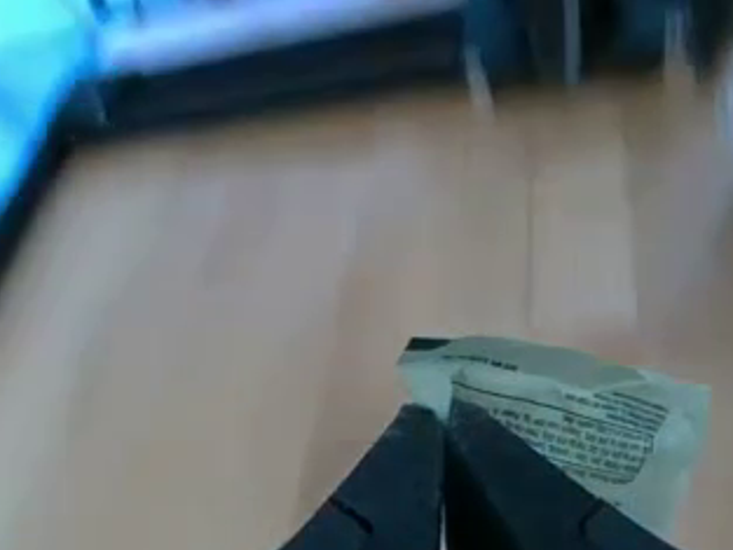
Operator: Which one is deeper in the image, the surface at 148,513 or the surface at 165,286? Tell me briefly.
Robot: The surface at 165,286 is further.
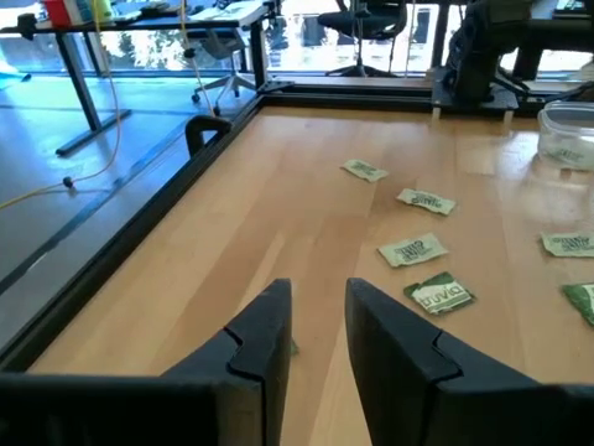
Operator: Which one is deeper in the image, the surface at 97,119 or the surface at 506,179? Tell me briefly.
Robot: The surface at 97,119 is further.
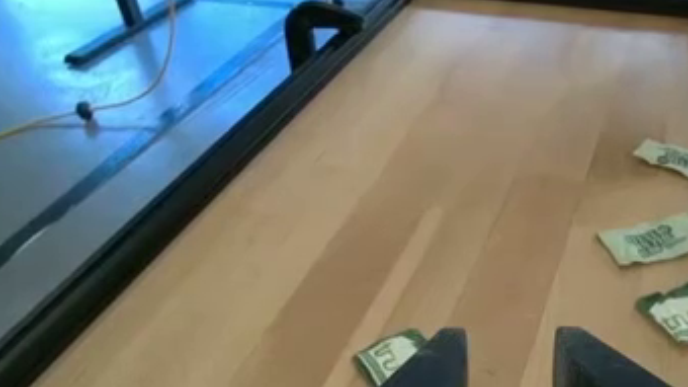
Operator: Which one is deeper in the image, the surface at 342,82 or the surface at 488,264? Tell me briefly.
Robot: The surface at 342,82 is further.
